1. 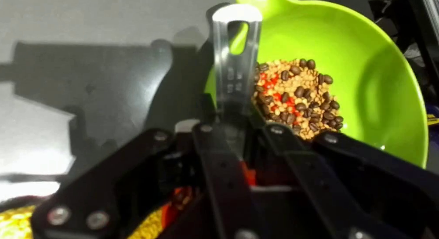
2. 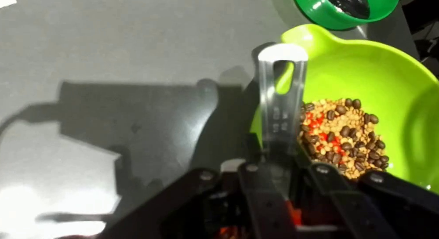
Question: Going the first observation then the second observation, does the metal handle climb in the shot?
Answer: No

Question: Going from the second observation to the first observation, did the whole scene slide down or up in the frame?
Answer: Up

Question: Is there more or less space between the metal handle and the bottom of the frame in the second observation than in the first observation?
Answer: Less

